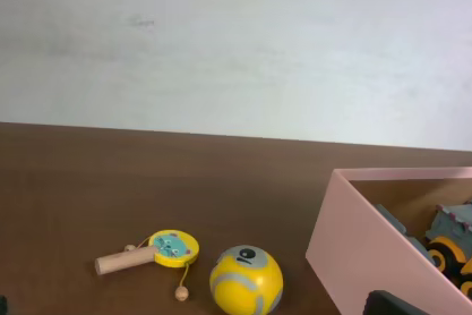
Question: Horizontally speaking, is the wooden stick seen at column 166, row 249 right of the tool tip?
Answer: No.

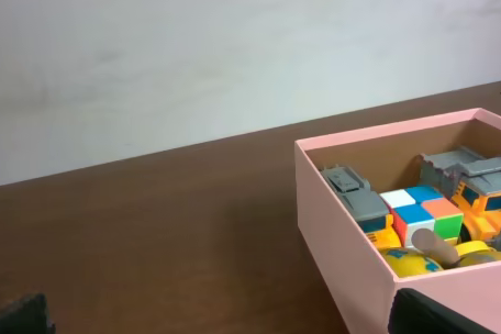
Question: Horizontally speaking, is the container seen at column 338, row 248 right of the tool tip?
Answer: Yes.

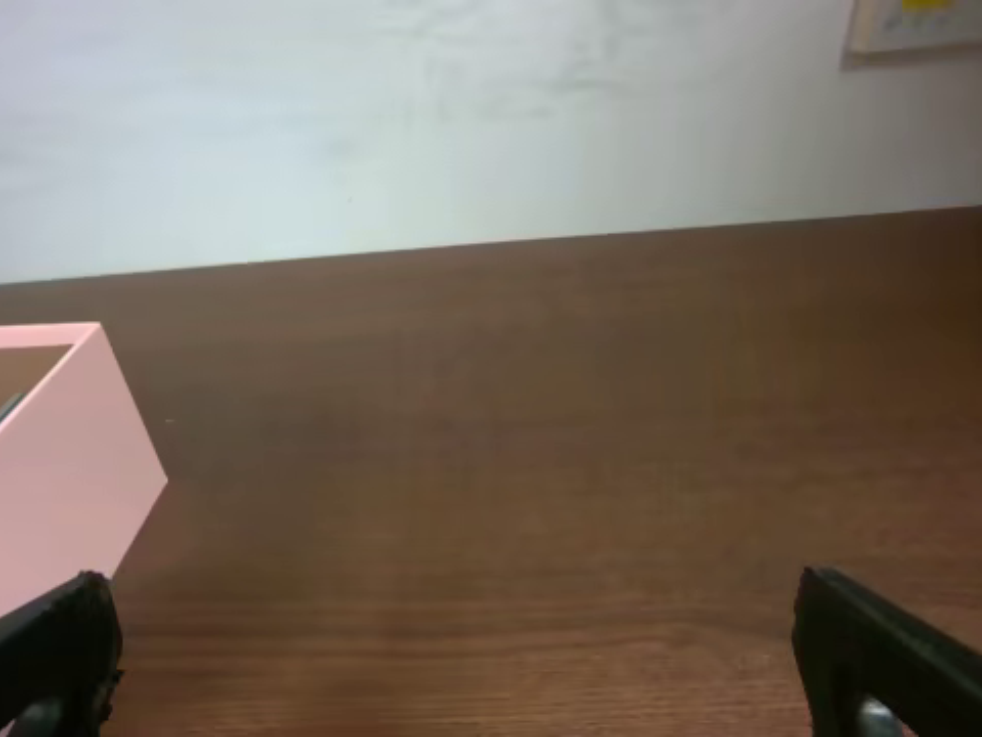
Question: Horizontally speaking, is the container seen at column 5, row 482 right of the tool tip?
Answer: No.

